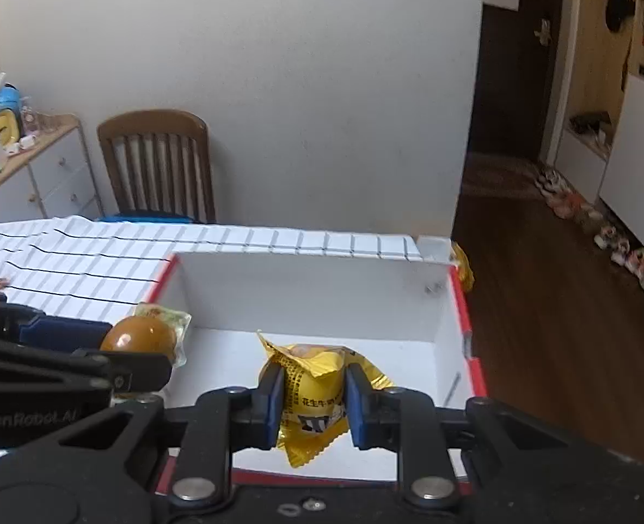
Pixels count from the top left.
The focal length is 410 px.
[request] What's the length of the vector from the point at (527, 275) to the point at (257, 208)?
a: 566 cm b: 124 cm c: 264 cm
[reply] b
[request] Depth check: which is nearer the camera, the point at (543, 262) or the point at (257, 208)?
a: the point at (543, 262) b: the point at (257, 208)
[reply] b
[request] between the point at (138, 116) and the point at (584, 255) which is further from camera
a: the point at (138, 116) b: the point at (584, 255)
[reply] b
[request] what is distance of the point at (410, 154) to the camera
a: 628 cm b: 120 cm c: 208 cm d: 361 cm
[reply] b
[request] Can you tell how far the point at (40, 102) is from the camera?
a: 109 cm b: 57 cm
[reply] a
